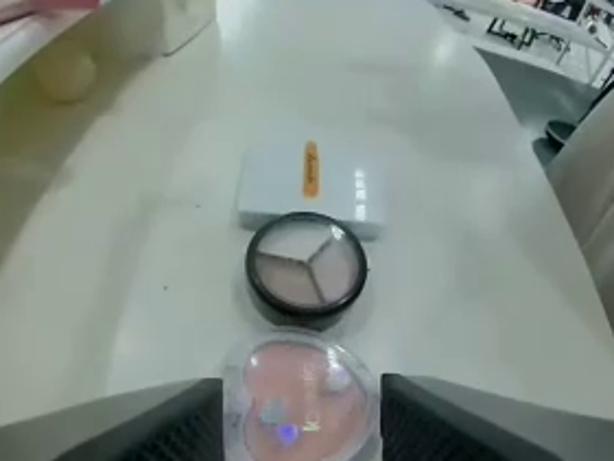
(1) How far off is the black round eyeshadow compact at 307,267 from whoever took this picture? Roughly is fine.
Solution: The depth is 5 in.
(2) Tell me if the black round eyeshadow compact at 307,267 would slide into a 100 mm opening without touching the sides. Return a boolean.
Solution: True
